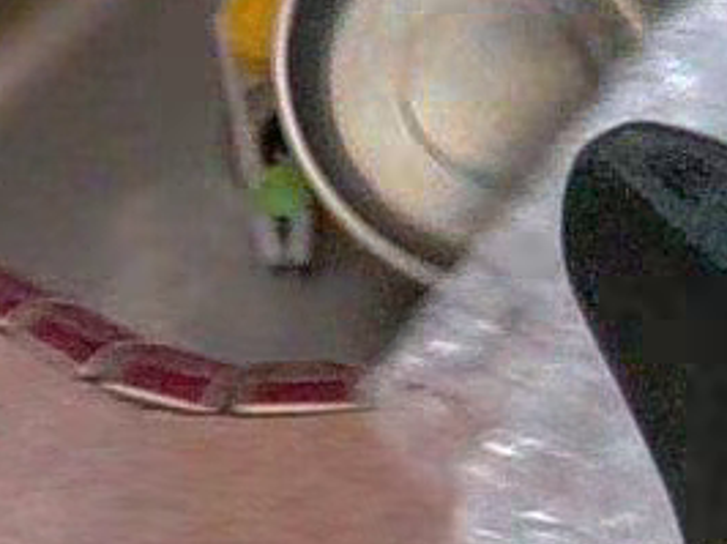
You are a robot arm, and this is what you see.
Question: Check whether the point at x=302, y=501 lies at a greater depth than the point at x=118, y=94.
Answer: no

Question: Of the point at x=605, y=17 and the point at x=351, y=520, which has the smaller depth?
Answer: The point at x=351, y=520 is nearer the lens.

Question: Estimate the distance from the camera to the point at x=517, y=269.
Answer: About 145 mm.

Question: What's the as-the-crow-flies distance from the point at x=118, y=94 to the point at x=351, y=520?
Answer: Looks like 308 mm.

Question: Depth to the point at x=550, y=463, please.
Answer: Roughly 130 mm.

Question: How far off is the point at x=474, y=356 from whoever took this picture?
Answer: Somewhere near 138 mm.

